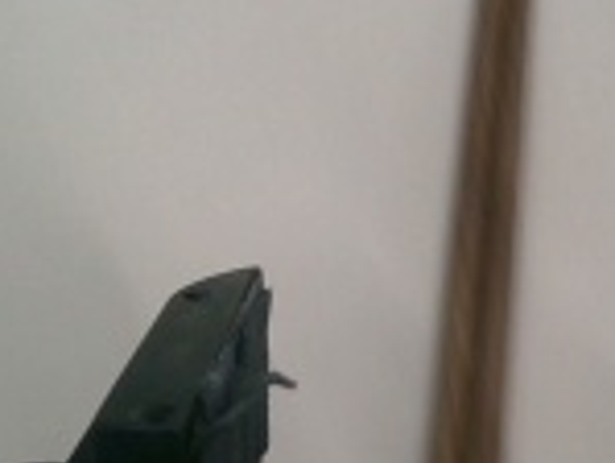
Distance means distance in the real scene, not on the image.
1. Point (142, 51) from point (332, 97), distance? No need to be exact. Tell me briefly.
Around 4 cm, point to point.
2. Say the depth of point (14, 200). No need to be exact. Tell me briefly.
About 20 cm from the camera.
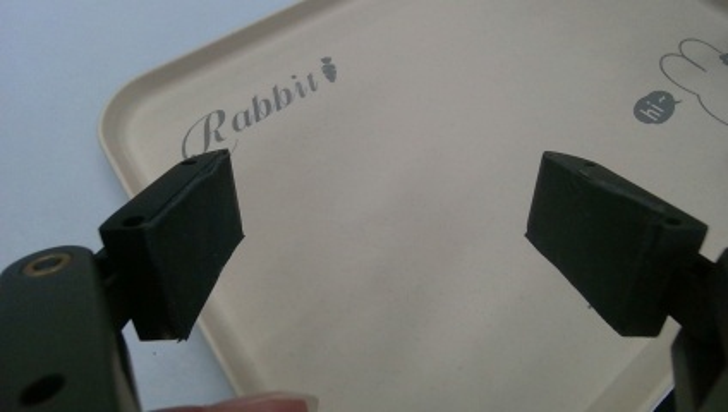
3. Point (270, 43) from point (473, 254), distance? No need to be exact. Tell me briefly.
Around 17 cm, point to point.
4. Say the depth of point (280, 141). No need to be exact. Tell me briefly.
About 20 cm from the camera.
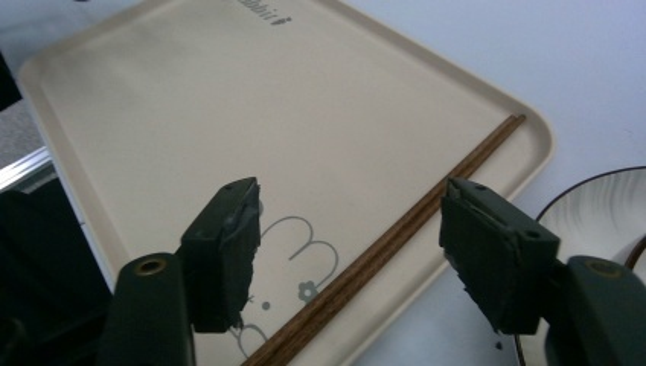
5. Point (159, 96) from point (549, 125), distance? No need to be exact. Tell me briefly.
Around 29 cm, point to point.
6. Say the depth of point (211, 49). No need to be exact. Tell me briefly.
About 30 cm from the camera.
